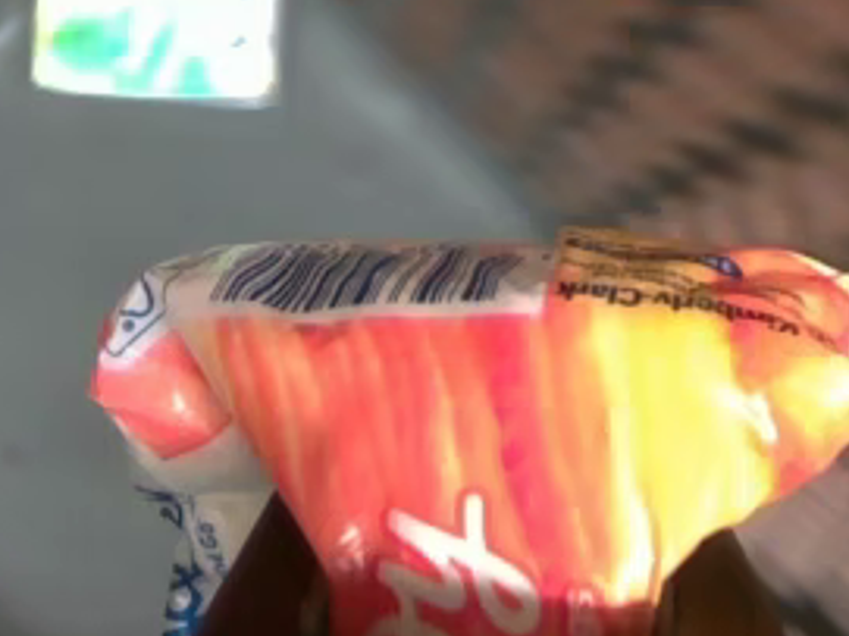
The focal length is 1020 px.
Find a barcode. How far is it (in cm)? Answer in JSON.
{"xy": [299, 277], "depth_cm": 8.7}
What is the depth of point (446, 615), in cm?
7.4
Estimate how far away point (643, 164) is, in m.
0.27
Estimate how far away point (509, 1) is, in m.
0.26
